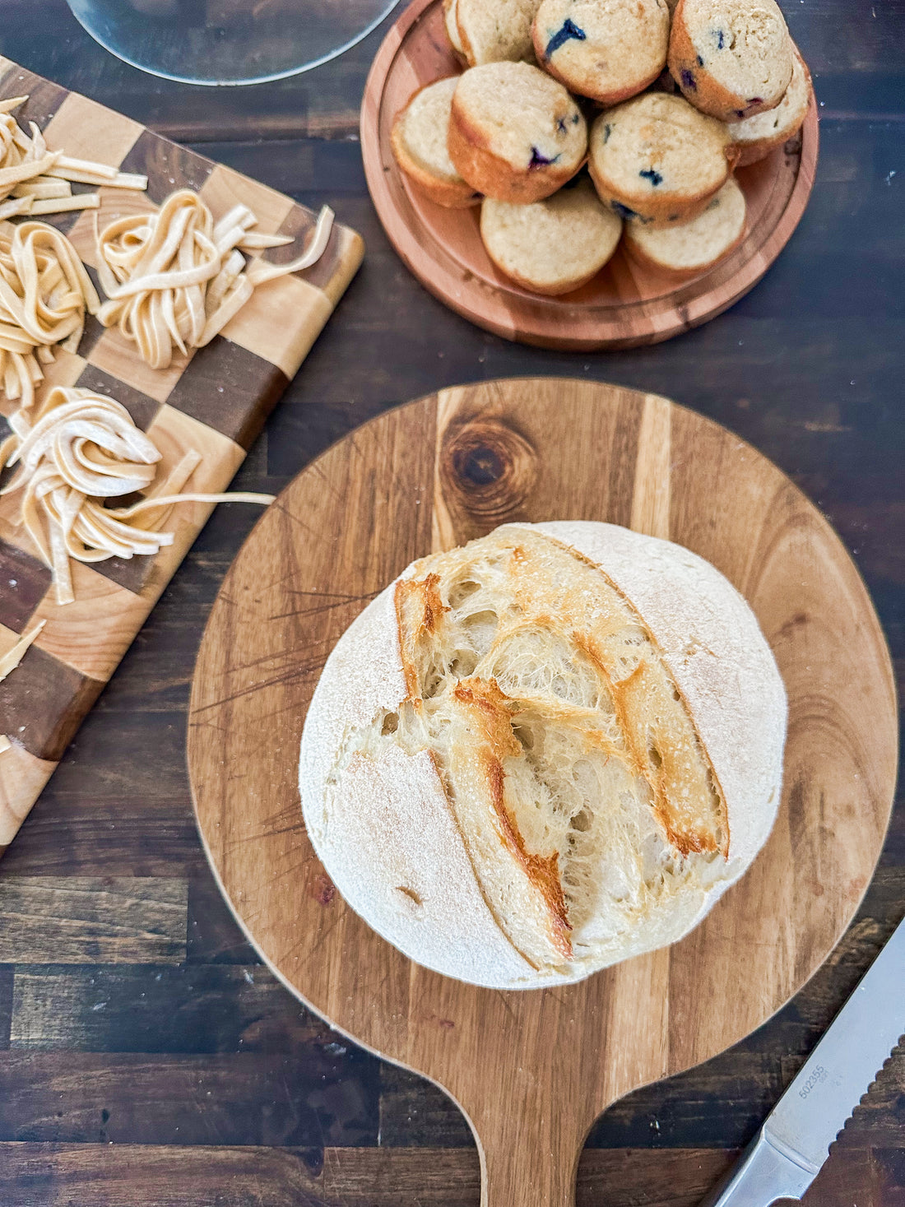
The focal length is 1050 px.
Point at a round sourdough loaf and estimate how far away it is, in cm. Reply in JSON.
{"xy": [545, 754], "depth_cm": 45.7}
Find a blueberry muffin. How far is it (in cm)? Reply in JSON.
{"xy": [658, 158], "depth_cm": 50.1}
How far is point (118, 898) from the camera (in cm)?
59.8
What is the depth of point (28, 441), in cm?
56.8
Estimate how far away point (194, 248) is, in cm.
57.9
